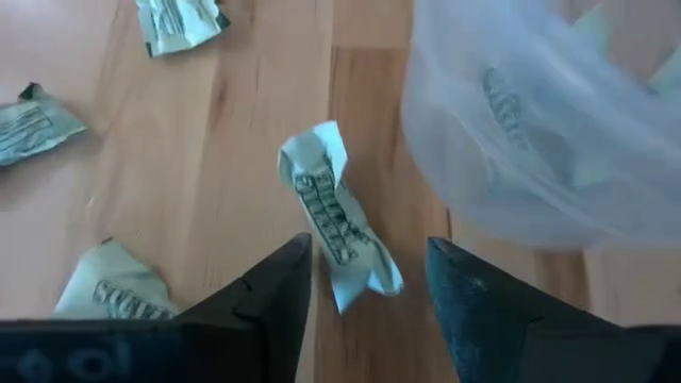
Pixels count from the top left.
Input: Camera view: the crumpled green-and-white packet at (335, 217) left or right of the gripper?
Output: The answer is left.
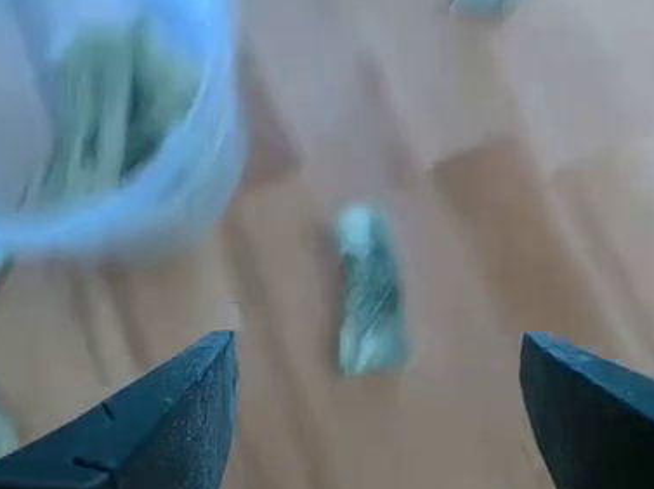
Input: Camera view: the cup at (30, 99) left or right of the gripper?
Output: The answer is left.
